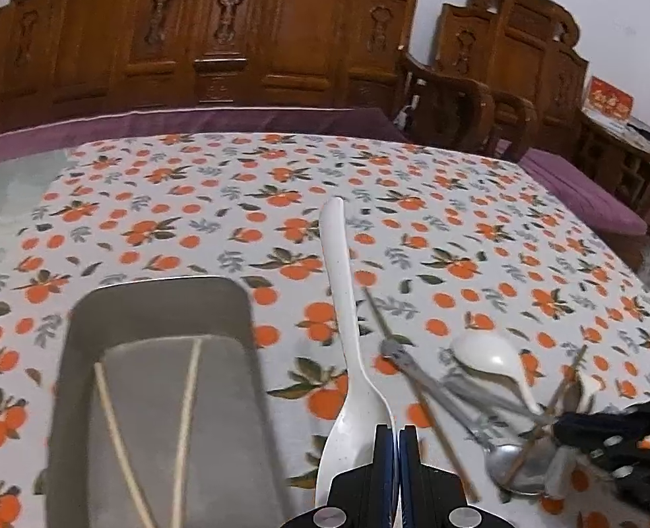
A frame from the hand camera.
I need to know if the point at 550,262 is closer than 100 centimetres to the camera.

Yep.

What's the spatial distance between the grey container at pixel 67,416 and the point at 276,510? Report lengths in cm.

About 13.3 centimetres apart.

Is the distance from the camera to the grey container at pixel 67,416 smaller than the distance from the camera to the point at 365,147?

Yep.

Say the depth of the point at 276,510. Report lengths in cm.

19.5 centimetres or so.

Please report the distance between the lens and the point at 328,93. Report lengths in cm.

124.4 centimetres or so.

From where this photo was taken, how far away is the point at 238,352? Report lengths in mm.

282 millimetres, roughly.

